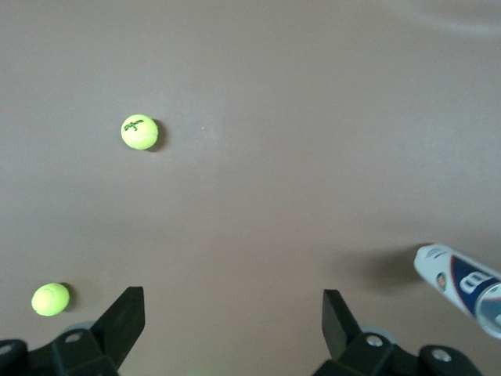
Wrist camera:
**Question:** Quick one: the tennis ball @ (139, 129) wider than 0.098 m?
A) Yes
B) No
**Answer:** B)

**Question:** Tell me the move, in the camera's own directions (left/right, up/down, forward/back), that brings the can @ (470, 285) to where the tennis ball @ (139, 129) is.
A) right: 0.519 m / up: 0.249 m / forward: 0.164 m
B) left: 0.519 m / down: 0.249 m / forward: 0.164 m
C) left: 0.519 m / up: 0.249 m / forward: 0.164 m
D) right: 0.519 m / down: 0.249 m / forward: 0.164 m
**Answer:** C)

